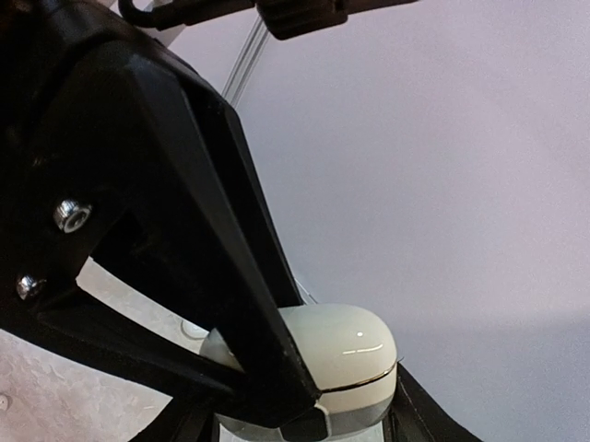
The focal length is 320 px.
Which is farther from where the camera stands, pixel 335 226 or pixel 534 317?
pixel 335 226

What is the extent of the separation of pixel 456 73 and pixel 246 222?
444 mm

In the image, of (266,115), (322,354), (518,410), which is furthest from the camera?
(266,115)

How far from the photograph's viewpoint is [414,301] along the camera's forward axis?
1.619 feet

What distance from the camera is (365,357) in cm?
6.8

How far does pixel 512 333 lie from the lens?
39.2cm

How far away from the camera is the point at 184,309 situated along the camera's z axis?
90 mm

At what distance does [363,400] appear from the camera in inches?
2.63

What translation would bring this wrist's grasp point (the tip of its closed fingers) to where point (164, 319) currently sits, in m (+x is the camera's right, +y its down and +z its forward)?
(-0.198, 0.096, 0.333)

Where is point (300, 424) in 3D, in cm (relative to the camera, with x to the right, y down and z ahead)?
(0.1, 5.2, 6.8)

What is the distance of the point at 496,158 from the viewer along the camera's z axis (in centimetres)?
37.6

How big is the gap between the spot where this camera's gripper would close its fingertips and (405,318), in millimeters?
471

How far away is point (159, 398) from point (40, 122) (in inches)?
16.33

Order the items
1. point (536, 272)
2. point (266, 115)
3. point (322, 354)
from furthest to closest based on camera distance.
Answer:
point (266, 115) → point (536, 272) → point (322, 354)

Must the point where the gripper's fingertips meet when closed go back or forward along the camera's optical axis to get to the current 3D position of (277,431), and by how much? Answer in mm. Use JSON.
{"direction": "back", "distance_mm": 24}

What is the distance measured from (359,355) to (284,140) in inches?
22.30

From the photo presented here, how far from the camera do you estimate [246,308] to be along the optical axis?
0.05 meters

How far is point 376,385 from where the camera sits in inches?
2.66

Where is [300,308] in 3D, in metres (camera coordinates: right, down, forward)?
(0.001, 0.023, 0.079)

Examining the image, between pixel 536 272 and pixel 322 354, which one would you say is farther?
pixel 536 272

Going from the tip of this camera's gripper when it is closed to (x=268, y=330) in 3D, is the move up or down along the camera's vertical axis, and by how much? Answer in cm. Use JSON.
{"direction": "up", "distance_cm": 3.4}

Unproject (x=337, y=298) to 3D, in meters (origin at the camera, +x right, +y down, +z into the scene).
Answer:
(0.080, 0.152, 0.591)

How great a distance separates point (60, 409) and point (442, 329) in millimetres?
570

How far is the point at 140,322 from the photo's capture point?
0.40m

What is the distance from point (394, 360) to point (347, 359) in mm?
13

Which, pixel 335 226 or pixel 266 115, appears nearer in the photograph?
pixel 335 226

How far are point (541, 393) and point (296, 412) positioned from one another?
22.46 inches
